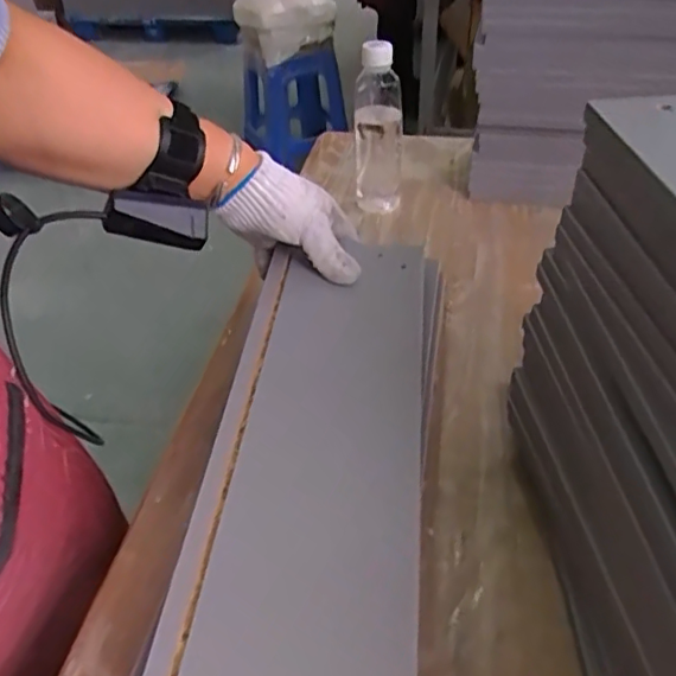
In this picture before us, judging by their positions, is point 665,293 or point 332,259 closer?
point 665,293

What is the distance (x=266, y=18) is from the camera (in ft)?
7.518

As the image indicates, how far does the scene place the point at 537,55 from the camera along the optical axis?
24.67 inches

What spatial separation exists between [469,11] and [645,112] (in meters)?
2.059

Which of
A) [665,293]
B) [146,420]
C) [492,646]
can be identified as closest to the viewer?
[665,293]

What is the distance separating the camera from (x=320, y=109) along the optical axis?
2.602 m

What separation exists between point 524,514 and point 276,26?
2.212 meters

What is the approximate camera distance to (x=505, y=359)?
1.897 ft

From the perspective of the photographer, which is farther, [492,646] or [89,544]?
[89,544]

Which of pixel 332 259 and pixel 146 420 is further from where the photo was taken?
pixel 146 420

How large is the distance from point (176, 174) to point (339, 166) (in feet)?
1.408

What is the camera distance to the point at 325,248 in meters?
0.522

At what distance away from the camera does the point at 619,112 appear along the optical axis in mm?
396

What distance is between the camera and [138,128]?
0.444 metres

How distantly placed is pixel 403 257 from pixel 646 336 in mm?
252

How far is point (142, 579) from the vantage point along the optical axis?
44.5cm

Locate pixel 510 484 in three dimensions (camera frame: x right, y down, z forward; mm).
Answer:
(124, 105, 475)

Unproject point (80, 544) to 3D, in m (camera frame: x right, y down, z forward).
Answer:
(-0.205, 0.164, 0.523)

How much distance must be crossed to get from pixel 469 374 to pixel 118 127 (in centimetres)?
33.9

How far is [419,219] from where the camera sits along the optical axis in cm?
79.3

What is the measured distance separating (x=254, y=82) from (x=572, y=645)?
250.8cm

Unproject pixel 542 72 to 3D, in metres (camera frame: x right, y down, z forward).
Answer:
(0.199, -0.258, 0.641)

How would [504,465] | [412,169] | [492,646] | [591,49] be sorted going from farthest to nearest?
1. [412,169]
2. [591,49]
3. [504,465]
4. [492,646]
